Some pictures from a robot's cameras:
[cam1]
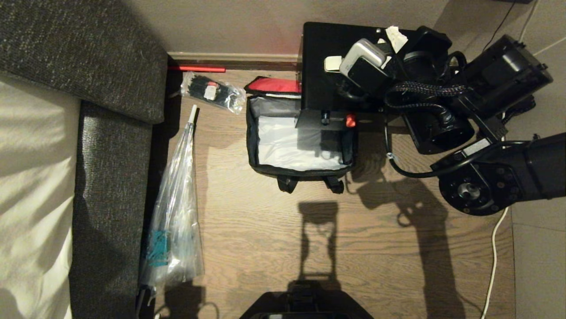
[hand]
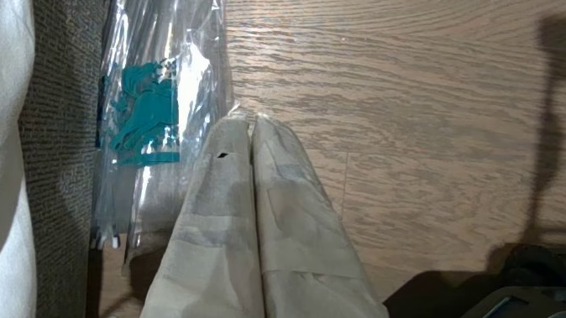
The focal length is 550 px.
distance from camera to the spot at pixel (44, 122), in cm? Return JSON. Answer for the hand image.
{"value_cm": 32.1}
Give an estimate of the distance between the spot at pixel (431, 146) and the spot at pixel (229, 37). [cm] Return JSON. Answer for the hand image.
{"value_cm": 25.7}
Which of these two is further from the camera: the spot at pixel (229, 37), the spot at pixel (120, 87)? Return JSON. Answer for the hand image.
{"value": "spot at pixel (229, 37)"}
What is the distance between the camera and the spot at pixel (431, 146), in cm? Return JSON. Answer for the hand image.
{"value_cm": 64.4}
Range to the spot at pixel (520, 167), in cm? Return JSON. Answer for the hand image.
{"value_cm": 65.7}
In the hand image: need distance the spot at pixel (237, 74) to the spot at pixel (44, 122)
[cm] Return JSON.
{"value_cm": 31.5}
